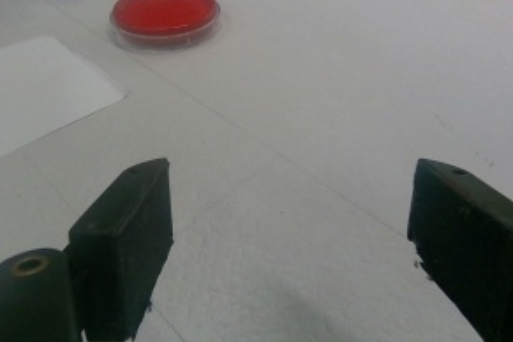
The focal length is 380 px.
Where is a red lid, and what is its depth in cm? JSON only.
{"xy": [168, 9], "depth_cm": 27.9}
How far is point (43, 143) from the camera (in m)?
0.200
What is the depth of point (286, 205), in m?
0.173
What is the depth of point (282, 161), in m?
0.193
